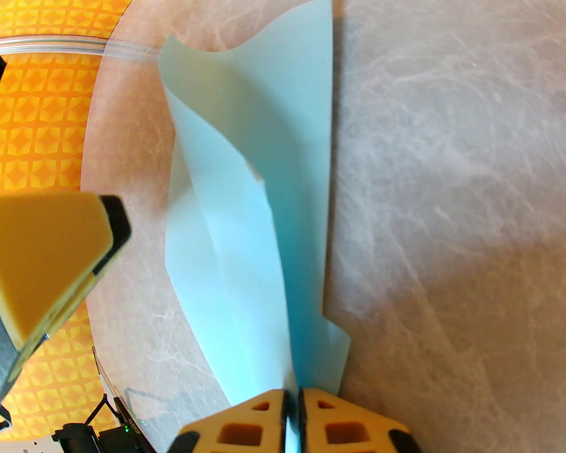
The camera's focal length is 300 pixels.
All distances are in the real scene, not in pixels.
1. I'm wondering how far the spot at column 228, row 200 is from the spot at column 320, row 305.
approximately 4.8 centimetres
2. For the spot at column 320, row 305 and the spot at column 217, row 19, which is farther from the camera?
the spot at column 217, row 19
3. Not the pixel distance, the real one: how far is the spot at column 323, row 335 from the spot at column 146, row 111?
approximately 19.8 centimetres
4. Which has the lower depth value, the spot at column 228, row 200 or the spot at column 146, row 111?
the spot at column 228, row 200
